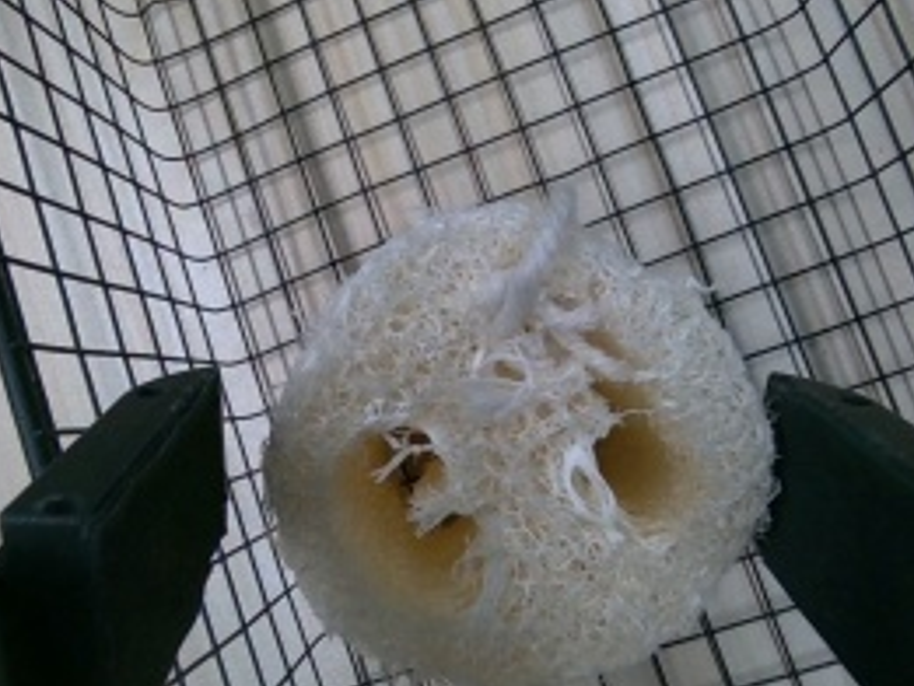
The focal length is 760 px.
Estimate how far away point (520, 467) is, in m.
0.075
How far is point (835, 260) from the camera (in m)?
0.163
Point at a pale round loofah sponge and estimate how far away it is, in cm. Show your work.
Location: (520, 456)
Edges: (318, 330), (710, 588)
Span in the image = √((710 - 318)² + (588 - 330)²) = 469 px
Physical span ≈ 4.9 cm
Distance = focal length × physical span / span in the image = 760 × 4.9 / 469 = 7.9 cm
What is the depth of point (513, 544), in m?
0.077
